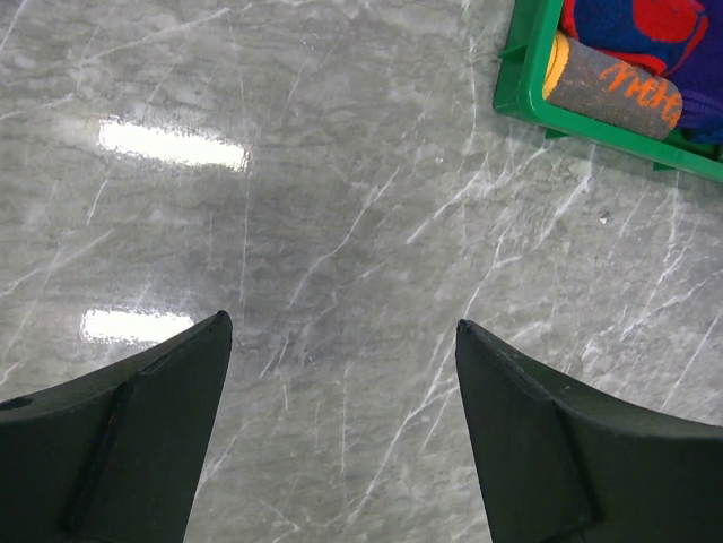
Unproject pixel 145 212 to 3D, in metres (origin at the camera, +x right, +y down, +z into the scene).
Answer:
(-0.138, -0.040, 0.282)

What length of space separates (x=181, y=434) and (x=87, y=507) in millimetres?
36

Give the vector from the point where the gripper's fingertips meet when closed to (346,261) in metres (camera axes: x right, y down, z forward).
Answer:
(-0.004, -0.027, 0.182)

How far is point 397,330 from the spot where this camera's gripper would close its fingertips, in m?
0.212

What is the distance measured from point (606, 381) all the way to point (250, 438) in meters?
0.352

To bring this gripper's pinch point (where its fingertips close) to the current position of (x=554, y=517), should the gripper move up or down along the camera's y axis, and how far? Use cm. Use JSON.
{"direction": "down", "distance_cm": 2.4}

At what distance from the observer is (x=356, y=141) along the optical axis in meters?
0.316

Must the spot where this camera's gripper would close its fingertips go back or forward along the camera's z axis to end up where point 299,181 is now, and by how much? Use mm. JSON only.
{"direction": "forward", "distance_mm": 160}

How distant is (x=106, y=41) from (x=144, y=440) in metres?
0.261

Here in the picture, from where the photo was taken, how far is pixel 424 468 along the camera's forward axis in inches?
15.49

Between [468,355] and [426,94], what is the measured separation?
248 mm

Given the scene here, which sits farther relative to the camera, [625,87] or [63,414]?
[625,87]

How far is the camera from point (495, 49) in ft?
1.102

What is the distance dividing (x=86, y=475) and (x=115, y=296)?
24.3 centimetres

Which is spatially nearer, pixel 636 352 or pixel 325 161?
pixel 325 161

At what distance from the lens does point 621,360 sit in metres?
0.446

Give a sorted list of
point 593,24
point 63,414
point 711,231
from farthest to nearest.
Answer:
point 711,231
point 593,24
point 63,414

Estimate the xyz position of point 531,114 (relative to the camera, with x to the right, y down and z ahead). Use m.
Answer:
(0.113, -0.105, 0.290)

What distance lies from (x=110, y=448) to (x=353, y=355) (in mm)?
274

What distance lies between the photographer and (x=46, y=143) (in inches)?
10.14

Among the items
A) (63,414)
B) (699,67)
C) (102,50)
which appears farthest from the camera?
(699,67)

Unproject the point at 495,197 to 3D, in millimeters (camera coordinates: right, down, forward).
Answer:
(111, -63, 361)

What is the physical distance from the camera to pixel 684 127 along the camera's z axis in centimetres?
37.0

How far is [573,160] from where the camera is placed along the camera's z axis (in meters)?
0.379

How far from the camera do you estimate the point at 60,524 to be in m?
0.071

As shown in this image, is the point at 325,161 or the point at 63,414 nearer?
the point at 63,414

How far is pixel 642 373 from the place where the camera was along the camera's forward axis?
46.0cm
